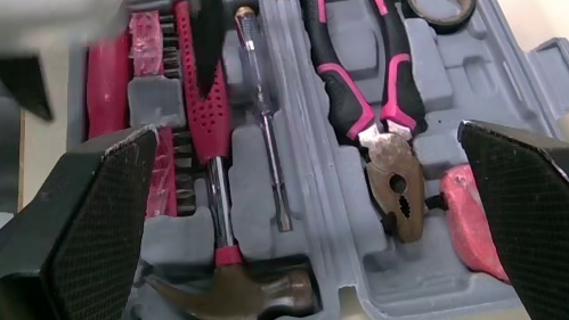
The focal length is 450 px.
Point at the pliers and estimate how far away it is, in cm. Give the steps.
Position in the image: (395, 172)
Endpoints: (329, 121), (421, 99)
Size in the image = √((421 − 329)² + (121 − 99)²) = 95 px
Real size ≈ 5.0 cm
Depth = focal length × real size / size in the image = 450 × 5.0 / 95 = 23.7 cm
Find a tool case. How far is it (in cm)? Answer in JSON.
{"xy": [472, 73], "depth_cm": 24.8}
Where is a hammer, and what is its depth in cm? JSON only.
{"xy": [240, 305], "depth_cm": 19.5}
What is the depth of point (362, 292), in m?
0.19
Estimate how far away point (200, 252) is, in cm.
20.5
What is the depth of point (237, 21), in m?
0.26
